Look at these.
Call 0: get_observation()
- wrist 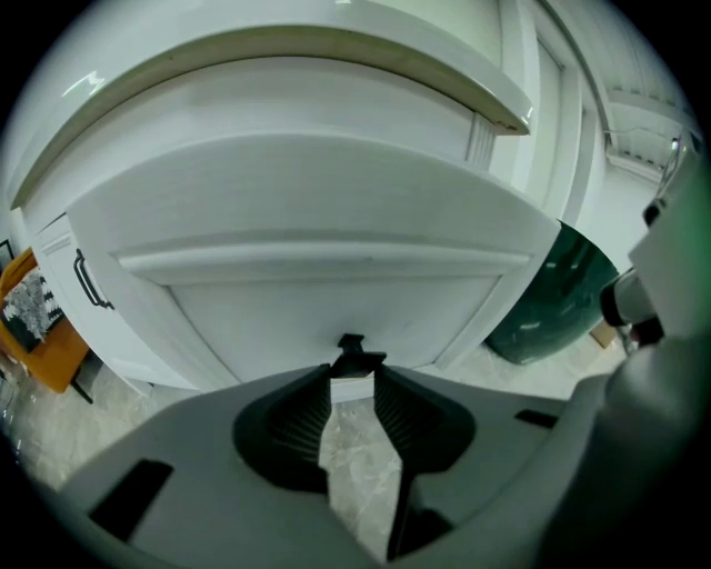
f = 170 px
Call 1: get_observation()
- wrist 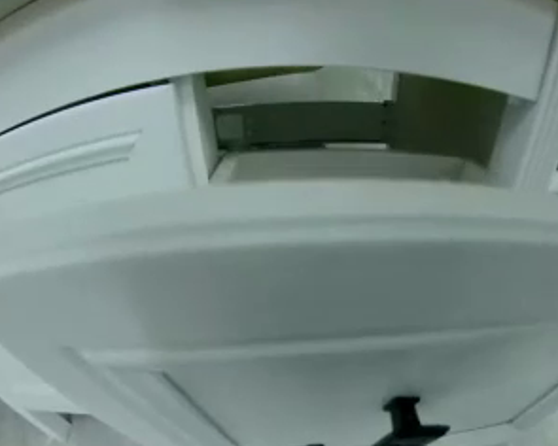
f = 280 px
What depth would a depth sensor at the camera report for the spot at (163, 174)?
25.5 centimeters
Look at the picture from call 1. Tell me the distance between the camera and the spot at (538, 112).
19.2 centimeters
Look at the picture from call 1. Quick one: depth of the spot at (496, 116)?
24.2 centimeters
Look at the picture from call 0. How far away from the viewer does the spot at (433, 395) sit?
5.6 centimeters
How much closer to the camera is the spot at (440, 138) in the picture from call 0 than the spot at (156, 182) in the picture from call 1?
12.0 centimeters
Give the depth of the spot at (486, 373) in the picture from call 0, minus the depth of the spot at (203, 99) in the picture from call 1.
36.4 centimeters
